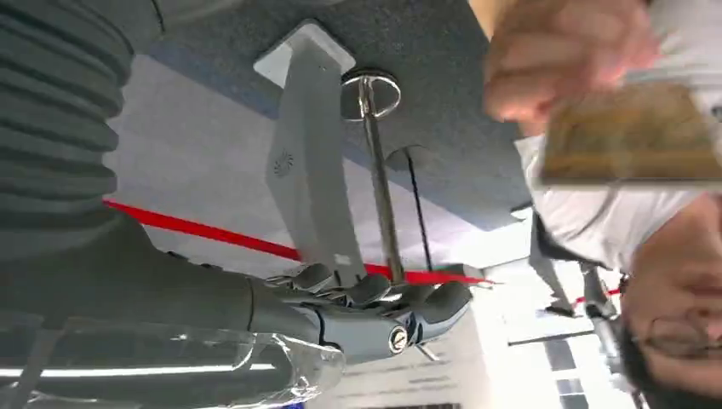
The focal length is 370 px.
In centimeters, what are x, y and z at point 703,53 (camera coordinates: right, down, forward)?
(57.6, -25.9, 61.7)

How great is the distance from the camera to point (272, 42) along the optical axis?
4.573 ft

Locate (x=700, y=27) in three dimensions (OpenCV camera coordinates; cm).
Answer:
(57.1, -30.3, 61.8)

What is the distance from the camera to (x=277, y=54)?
4.727 feet

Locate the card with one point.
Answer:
(633, 137)

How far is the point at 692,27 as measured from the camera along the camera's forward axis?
61.8cm

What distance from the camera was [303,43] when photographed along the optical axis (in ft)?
4.563

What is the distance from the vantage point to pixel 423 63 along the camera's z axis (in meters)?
1.510

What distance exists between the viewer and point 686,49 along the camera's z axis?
61.9cm

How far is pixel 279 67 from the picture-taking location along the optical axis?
4.921ft

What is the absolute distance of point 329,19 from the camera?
1269 millimetres
